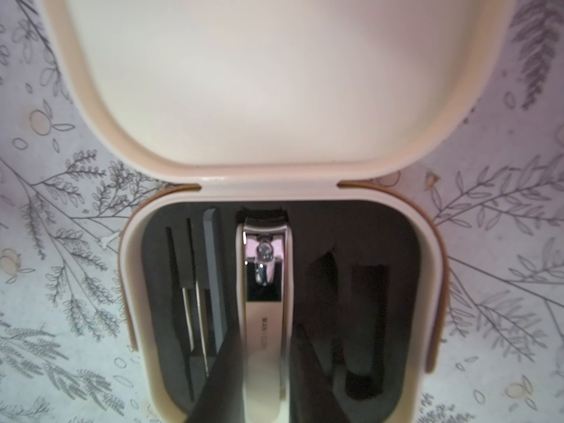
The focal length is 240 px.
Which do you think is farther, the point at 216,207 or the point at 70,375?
the point at 70,375

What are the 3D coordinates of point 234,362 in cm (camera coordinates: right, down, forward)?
(-1.5, 4.5, 7.5)

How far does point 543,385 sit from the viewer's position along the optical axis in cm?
11.0

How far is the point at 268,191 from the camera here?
7.7 centimetres

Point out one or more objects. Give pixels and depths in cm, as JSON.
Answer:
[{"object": "large nail clipper", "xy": [266, 293], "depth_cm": 8.7}, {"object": "cream case", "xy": [427, 279], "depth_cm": 9.5}]

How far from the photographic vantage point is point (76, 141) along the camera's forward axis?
0.090m

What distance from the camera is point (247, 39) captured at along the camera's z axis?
6.0 centimetres

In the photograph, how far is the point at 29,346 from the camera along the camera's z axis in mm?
119

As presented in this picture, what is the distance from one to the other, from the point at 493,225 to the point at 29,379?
0.238 meters

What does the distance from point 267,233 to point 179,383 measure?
9.0 cm

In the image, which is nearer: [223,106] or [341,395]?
[223,106]

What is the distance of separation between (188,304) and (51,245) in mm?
70

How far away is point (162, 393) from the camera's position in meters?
0.114

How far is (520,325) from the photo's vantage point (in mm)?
103

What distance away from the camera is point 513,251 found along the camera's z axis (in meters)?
0.095

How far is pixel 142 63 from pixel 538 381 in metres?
0.190

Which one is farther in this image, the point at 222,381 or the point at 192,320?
the point at 192,320

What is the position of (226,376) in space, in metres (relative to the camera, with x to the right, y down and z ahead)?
(-0.016, 0.045, 0.069)
